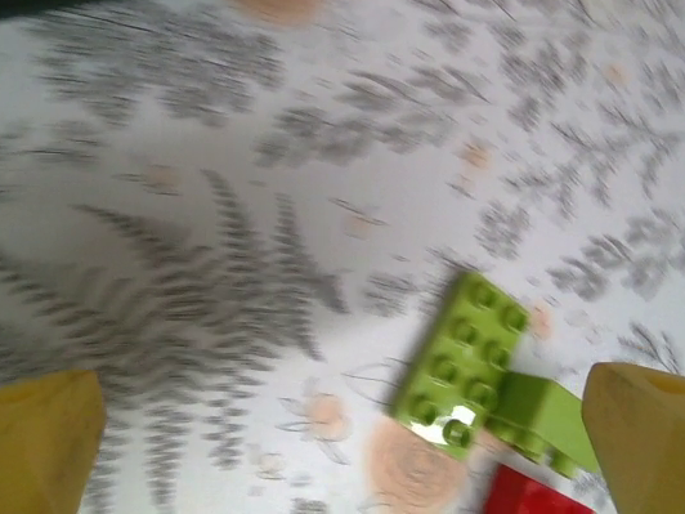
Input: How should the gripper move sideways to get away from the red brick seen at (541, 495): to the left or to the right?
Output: left
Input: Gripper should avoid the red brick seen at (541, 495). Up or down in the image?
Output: up
